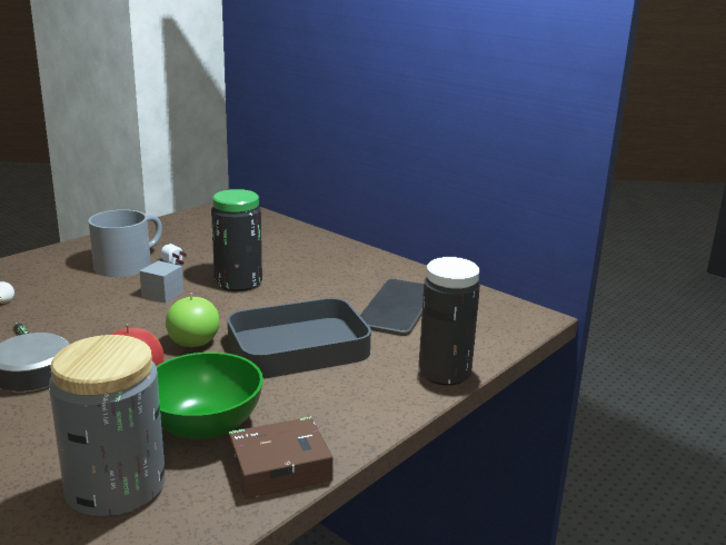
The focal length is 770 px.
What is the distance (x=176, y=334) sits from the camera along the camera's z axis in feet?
3.10

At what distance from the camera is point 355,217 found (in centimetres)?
131.7

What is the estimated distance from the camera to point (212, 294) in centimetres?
111.6

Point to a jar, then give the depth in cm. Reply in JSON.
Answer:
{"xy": [237, 239], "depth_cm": 108.9}

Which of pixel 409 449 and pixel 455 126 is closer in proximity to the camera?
pixel 409 449

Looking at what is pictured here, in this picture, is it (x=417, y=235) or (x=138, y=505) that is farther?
(x=417, y=235)

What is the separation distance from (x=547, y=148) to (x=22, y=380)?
2.324 ft

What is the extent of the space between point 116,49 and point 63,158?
1.419 feet

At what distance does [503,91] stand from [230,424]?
0.59 metres

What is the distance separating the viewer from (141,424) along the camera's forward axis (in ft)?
2.19

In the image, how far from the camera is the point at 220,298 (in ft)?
3.62

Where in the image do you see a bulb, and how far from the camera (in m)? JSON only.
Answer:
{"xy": [0, 294], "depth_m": 1.049}

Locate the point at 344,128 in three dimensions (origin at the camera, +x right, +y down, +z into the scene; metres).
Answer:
(-0.031, -0.240, 1.276)

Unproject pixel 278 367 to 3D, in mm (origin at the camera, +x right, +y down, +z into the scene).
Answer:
(-99, 112, 909)

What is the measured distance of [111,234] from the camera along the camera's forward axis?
44.61 inches

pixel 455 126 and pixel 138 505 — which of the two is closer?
pixel 138 505

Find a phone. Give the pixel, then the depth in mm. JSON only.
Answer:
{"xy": [395, 307], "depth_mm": 1074}

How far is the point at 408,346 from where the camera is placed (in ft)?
3.25

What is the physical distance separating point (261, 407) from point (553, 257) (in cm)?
47.1

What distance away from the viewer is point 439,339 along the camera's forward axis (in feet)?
2.88
